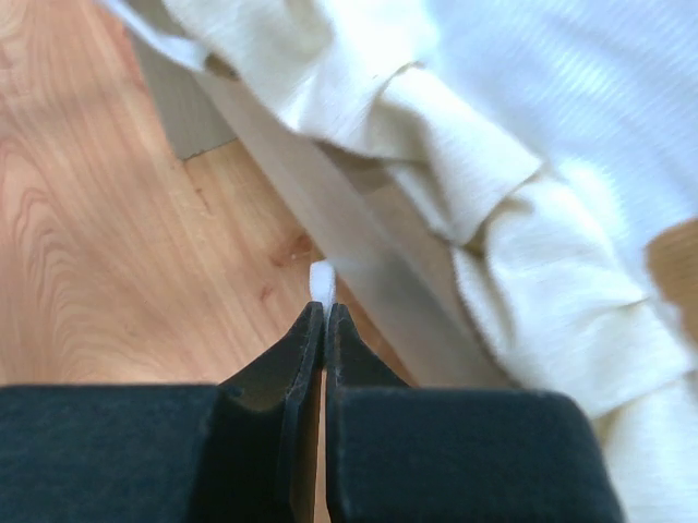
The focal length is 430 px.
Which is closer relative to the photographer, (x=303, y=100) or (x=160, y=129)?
(x=303, y=100)

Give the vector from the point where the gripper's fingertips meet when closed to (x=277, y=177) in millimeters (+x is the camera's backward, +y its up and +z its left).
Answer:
(-13, 51, 20)

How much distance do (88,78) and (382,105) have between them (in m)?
0.270

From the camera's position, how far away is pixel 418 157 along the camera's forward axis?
0.107 metres

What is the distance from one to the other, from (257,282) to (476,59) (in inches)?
6.78

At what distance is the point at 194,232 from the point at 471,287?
7.10 inches

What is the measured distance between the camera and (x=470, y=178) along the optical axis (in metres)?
0.090

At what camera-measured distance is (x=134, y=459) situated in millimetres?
30

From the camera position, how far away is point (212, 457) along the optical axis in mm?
33

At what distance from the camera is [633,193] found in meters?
0.080

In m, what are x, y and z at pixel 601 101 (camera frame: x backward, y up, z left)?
(-0.073, 0.027, -0.045)

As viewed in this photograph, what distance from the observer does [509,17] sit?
2.93 inches

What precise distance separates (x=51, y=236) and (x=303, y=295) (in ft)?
0.459

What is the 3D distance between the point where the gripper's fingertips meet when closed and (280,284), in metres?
0.086

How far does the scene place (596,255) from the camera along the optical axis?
8.4 cm

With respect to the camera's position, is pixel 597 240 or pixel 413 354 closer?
pixel 597 240

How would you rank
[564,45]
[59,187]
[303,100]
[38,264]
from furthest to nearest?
[59,187], [38,264], [303,100], [564,45]

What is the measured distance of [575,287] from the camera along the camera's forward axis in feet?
0.277

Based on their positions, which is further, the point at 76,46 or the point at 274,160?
the point at 76,46

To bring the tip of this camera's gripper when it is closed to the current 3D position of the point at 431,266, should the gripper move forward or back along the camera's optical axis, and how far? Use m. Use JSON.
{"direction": "back", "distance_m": 0.042}

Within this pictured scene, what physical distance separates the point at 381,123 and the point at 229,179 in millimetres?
179

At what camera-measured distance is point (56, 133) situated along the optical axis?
0.256 m

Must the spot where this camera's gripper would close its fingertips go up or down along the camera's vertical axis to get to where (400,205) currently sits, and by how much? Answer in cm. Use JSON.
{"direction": "up", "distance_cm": 3.4}

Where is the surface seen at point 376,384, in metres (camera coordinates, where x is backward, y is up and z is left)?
(-0.080, -0.024, -0.006)

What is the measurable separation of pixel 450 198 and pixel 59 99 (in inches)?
11.08

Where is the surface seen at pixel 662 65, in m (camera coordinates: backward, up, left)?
(-0.066, 0.030, -0.049)

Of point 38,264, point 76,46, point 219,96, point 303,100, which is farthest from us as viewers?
point 76,46
